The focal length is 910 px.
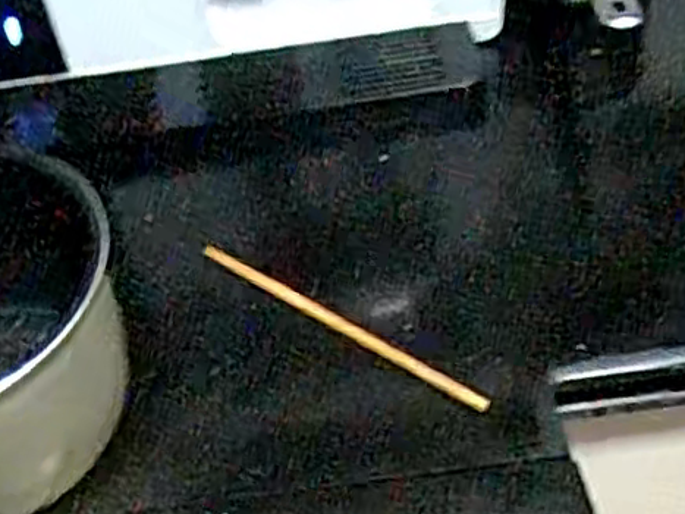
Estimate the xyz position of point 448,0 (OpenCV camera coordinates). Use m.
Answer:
(0.089, -0.214, 0.787)

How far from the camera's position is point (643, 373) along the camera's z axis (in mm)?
586

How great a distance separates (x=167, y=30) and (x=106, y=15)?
0.165 feet

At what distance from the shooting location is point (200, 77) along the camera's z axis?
2.625ft

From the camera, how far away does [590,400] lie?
1.977 ft

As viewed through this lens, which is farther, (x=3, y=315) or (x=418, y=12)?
(x=418, y=12)

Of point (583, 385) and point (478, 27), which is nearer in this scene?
point (583, 385)

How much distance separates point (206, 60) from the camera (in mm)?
793

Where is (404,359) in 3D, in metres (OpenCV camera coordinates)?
(0.040, 0.066, 0.582)

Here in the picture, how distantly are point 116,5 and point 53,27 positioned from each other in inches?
2.12

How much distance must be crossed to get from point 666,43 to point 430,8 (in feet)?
0.678

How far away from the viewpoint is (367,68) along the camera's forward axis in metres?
0.800

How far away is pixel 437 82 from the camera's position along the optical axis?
0.786m

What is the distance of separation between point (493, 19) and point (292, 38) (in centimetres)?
17.5

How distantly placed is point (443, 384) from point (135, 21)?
1.332 ft

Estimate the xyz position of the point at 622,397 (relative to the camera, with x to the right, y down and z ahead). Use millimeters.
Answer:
(187, 94, 603)

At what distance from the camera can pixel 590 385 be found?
590 millimetres

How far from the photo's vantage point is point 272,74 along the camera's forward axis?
79.9 cm

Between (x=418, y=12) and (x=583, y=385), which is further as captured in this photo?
(x=418, y=12)

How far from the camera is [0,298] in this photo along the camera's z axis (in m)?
0.624

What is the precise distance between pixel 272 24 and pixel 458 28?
0.161 meters
